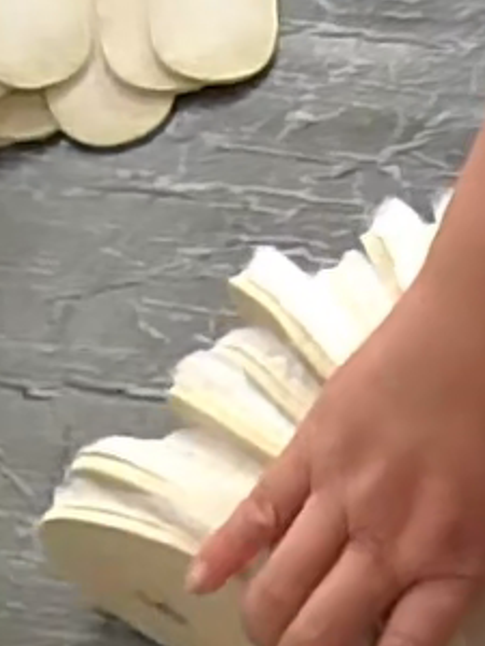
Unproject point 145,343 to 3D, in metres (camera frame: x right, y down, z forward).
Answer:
(-0.044, 0.009, 0.553)

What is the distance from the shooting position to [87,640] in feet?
1.652

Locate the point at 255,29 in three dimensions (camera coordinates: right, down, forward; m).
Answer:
(0.006, -0.150, 0.604)

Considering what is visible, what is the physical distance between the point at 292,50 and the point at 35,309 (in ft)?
0.596

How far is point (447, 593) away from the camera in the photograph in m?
0.379

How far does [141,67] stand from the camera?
0.588m

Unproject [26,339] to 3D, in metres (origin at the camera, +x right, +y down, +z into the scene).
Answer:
(-0.099, 0.007, 0.560)

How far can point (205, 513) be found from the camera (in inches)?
16.80

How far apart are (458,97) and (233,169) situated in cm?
11.5

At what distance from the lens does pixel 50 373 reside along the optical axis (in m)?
0.552

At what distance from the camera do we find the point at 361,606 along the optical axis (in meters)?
0.385

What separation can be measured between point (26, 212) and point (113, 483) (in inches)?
7.35

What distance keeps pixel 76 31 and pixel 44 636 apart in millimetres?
280

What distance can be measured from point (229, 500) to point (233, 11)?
0.928 ft

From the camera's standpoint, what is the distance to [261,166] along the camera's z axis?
580mm

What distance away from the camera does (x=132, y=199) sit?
1.910ft

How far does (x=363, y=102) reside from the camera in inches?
23.01
